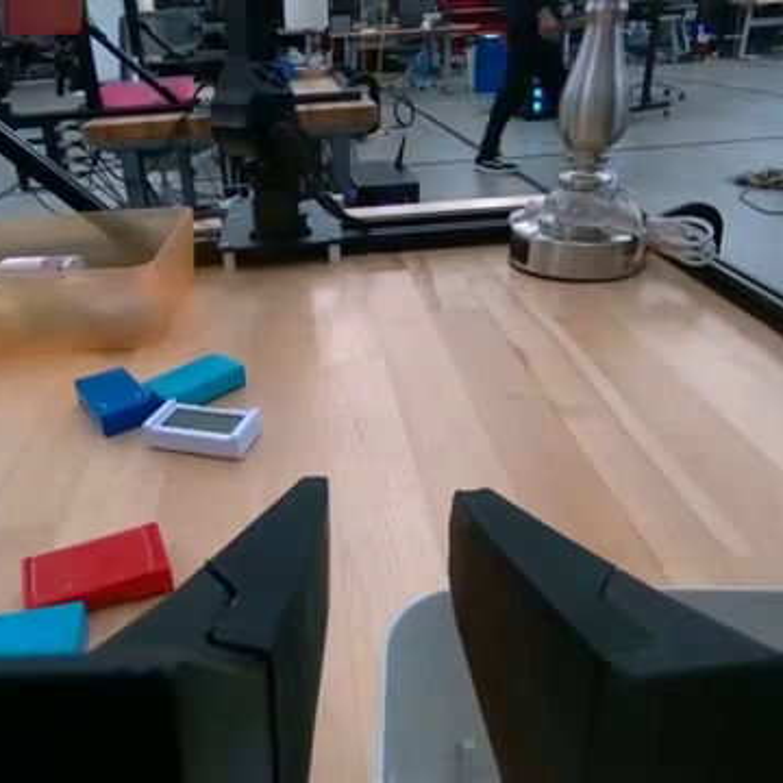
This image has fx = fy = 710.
lateral gap from the gripper to the small white digital clock at column 185, row 427:
97 mm to the left.
left-right and up-down from the tool axis to the light blue block at column 40, row 631:
124 mm to the left, 131 mm down.
forward gap from the jaw tips along the gripper's axis to the small white digital clock at column 185, row 427:
289 mm.
approach-axis distance from the gripper tips to the light blue block at column 40, row 631:
128 mm.
